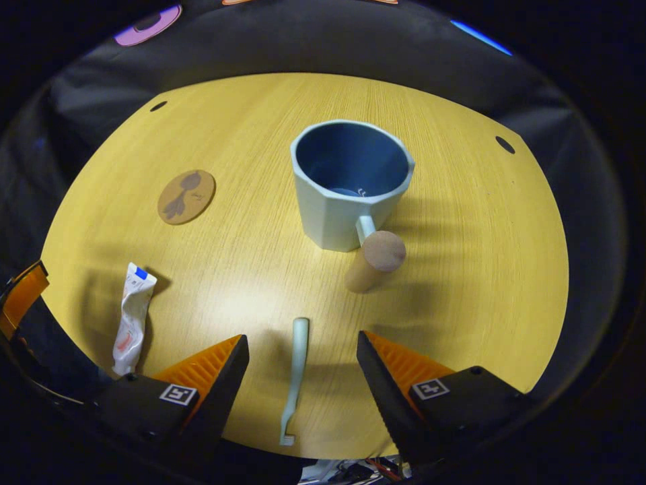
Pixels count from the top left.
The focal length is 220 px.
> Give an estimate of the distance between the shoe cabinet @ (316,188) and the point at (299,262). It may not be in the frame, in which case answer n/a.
n/a
> camera to the toothpaste distance pls
It may not be in the frame, in which case answer n/a.
Estimated at 14.0cm.
> Who's closer to the camera, the point at (367,358) or the cup? It may not be in the frame, in which case answer n/a.
The point at (367,358) is the nearer one.
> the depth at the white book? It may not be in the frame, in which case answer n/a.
n/a
> Is it the case that the point at (293,126) is closer to the camera than the point at (145,259)?
No.
> Given 23cm, is the toothbrush nearer the camera than that? It may not be in the frame, in which case answer n/a.
Yes.
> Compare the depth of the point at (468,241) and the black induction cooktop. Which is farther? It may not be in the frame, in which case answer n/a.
n/a
